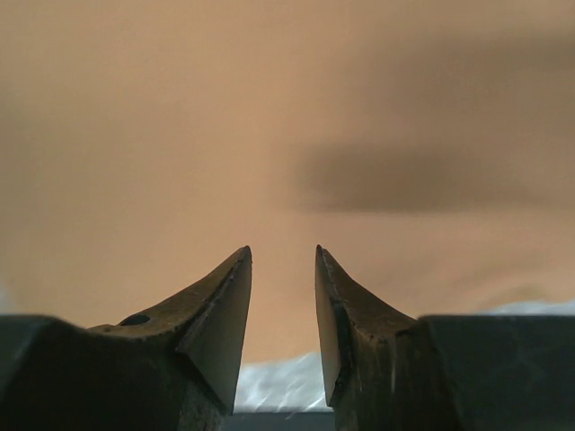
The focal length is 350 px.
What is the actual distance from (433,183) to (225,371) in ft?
0.48

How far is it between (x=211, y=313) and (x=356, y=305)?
0.04 metres

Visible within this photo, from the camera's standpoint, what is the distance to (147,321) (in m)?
0.07

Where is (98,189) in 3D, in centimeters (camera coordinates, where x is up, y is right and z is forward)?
(1.3, -11.0, 19.7)

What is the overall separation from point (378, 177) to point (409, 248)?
0.05 m

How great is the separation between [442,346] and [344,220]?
0.567 feet

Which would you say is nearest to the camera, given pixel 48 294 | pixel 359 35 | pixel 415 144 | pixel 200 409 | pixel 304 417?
pixel 200 409

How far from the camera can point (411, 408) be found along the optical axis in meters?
0.04

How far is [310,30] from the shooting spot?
6.35 inches

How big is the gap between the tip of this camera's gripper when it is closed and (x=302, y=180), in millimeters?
58

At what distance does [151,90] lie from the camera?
0.17 m

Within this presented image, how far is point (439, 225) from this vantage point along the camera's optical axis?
205mm

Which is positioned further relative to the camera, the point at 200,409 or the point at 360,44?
the point at 360,44

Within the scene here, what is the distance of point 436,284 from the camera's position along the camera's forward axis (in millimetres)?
223

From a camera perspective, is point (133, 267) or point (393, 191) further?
point (133, 267)

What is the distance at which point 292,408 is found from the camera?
10.93 inches

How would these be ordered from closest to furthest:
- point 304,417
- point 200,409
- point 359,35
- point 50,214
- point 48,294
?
1. point 200,409
2. point 359,35
3. point 50,214
4. point 48,294
5. point 304,417

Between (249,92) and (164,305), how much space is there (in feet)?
0.40

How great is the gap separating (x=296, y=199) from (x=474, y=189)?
99mm

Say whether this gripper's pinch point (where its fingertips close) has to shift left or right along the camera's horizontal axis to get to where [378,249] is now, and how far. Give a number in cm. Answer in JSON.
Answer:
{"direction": "right", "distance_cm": 5.6}

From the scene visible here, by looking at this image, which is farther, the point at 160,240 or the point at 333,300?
the point at 160,240

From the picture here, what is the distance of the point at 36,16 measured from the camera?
16.0cm

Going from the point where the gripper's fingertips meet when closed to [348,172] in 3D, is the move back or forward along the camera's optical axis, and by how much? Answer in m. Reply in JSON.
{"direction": "forward", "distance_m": 0.042}

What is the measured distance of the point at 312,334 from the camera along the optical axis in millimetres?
243

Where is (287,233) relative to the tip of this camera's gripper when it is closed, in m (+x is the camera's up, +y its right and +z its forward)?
(0.007, 0.001, 0.059)

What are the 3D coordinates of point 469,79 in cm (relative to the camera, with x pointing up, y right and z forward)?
(6.5, 8.5, 17.0)

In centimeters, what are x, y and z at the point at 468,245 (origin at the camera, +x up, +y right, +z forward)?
(-1.9, 10.4, 21.1)
